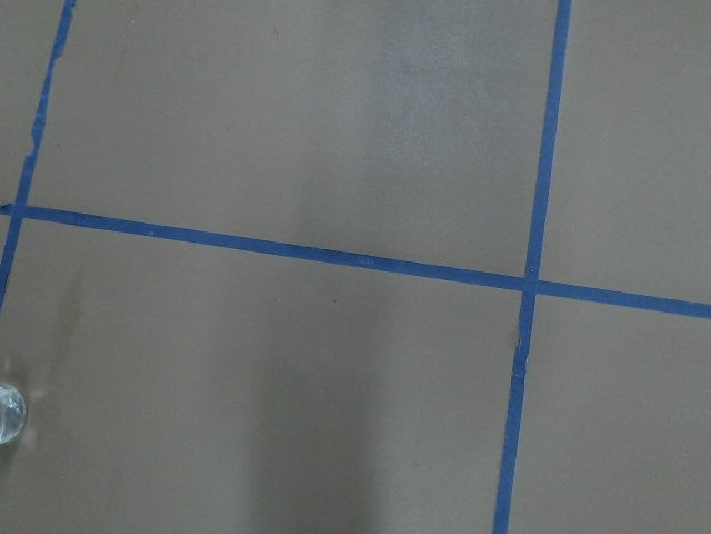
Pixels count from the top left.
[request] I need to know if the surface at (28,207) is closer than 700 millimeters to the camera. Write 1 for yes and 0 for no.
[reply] 1
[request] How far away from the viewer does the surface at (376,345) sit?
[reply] about 378 millimeters
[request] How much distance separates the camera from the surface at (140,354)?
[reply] about 389 millimeters
